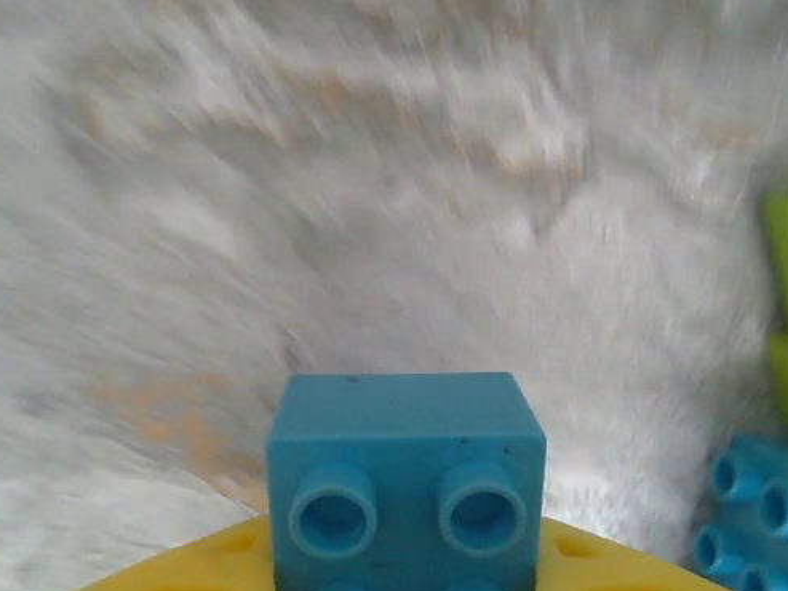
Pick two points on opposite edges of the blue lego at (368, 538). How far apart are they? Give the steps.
Actual size ≈ 3.0 cm
Edges: (272, 538), (537, 538)
Apparent size = 537 − 272 = 265 px
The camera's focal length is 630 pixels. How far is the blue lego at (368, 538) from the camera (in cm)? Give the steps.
Distance from the camera = focal length × actual size ÷ apparent size = 630 × 3.0 ÷ 265 = 7.1 cm
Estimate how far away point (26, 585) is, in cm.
13.0
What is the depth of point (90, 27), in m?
0.118
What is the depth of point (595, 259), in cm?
12.8
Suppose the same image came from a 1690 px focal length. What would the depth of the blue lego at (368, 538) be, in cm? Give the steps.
Distance from the camera = focal length × actual size ÷ apparent size = 1690 × 3.0 ÷ 265 = 19.1 cm
